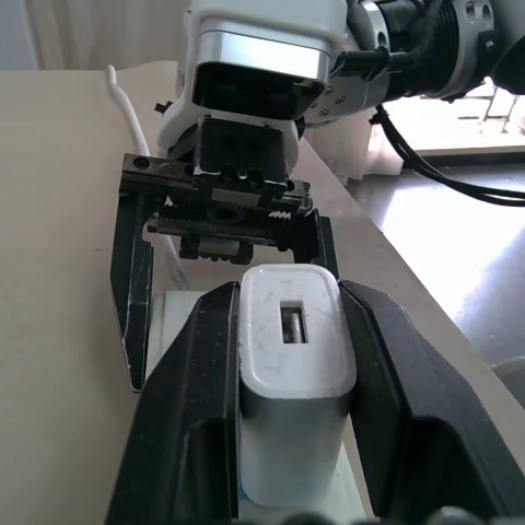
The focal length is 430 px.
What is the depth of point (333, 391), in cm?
7.6
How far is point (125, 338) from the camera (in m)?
0.140
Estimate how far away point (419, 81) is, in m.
0.247
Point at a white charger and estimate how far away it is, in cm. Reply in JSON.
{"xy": [296, 356], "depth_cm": 8.1}
